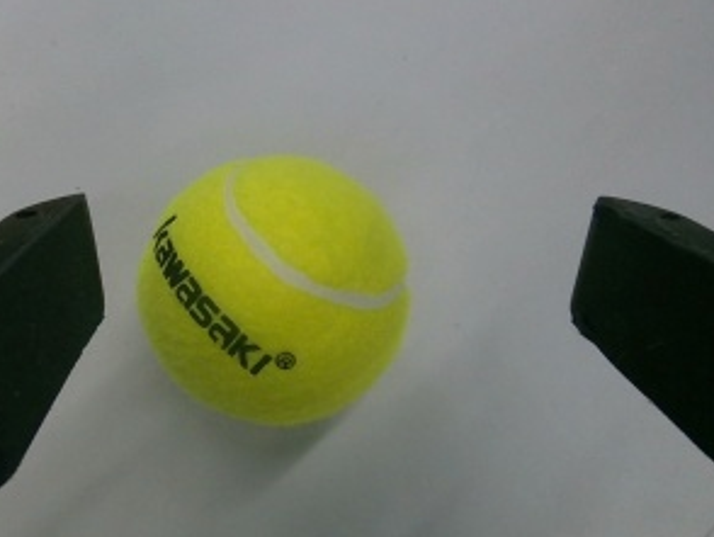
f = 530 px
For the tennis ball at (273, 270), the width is 2.4 inches.
